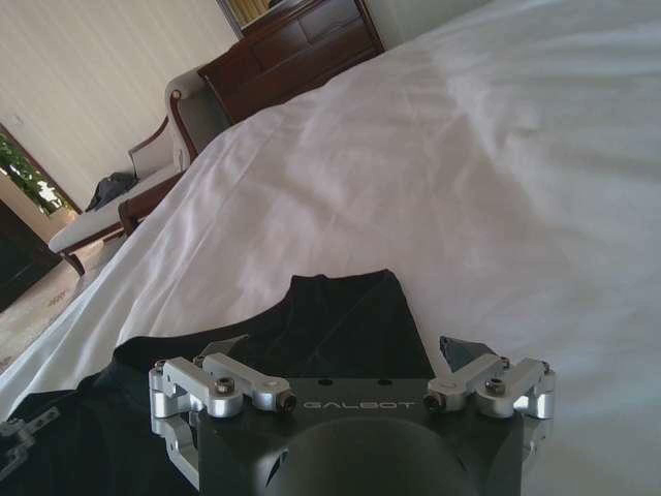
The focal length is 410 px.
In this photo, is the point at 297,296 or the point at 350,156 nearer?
the point at 297,296

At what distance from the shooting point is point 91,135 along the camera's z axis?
3.58m

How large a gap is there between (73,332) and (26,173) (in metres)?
4.91

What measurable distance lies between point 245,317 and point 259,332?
4.7 cm

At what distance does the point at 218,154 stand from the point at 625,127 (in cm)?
99.1

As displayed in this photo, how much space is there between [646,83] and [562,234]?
0.644 ft

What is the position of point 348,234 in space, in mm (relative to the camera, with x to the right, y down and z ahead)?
(22, -16, 394)

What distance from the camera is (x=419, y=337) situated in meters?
0.26

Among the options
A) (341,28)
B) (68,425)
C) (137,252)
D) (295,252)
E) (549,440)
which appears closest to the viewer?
(549,440)

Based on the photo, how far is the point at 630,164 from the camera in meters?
0.28

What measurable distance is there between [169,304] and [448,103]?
17.43 inches

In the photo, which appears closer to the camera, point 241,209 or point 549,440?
point 549,440

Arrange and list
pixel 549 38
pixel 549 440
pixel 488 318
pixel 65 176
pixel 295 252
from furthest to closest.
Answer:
1. pixel 65 176
2. pixel 549 38
3. pixel 295 252
4. pixel 488 318
5. pixel 549 440

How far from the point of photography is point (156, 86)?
10.774ft

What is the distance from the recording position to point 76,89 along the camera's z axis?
3.36m

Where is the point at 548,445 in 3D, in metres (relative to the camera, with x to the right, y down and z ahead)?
(0.101, 0.089, 0.182)

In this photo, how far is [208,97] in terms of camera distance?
287.5cm

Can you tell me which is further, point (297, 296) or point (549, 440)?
point (297, 296)

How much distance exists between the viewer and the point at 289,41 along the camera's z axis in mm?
2563

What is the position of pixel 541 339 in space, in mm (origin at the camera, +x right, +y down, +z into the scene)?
(120, 49, 224)

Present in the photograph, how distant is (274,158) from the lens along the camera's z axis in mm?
764

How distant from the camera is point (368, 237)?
37.5 centimetres

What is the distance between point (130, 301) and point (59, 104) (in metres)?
3.79
